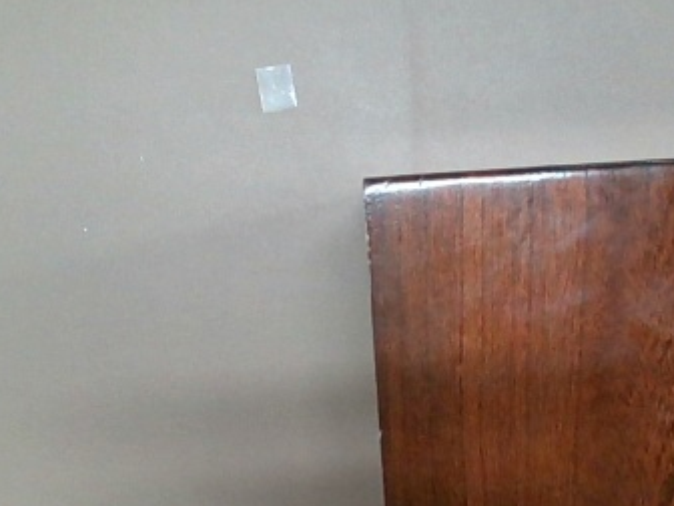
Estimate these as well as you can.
The distance of the surface at (632, 63) from the surface at (23, 478) is about 524 mm.
The distance of the surface at (57, 322) from the surface at (592, 348) is about 384 mm.
The distance of the surface at (586, 173) from the surface at (185, 410) is about 344 mm.
Of the surface at (586, 173) and the surface at (632, 63), the camera is closer to the surface at (586, 173).
From the lens, the surface at (23, 478) is about 565 mm away.
Looking through the camera, the surface at (185, 410) is about 557 mm away.
Seen from the camera, the surface at (57, 322) lies at a depth of 560 mm.
